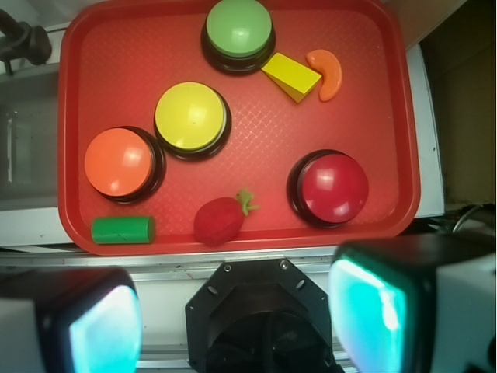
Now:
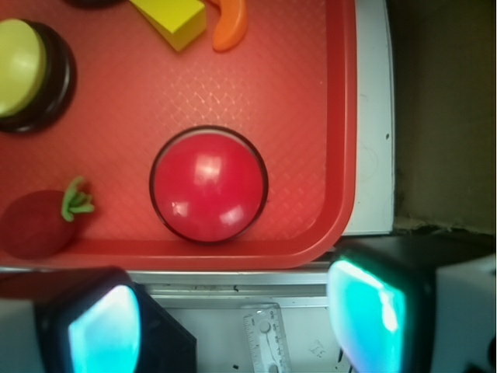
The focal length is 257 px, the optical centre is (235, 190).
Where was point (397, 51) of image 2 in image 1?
[434, 92]
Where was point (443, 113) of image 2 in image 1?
[469, 132]
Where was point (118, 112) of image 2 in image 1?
[262, 144]
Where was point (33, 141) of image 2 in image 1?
[205, 166]
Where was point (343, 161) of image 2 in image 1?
[411, 167]
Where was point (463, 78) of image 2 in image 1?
[480, 109]
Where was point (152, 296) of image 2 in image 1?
[296, 266]
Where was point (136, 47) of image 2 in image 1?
[270, 101]
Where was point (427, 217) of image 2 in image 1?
[467, 201]
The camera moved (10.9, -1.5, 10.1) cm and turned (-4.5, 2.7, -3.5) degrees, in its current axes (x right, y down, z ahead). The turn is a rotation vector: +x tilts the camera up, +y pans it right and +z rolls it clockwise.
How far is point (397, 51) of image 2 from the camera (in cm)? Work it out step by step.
Match in image 1: (434, 92)
Lens distortion: too large to triangulate
Estimated depth ≈ 21.0 cm
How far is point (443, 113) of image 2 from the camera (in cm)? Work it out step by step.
Match in image 1: (469, 132)
Lens distortion: too large to triangulate
Estimated depth ≈ 18.1 cm
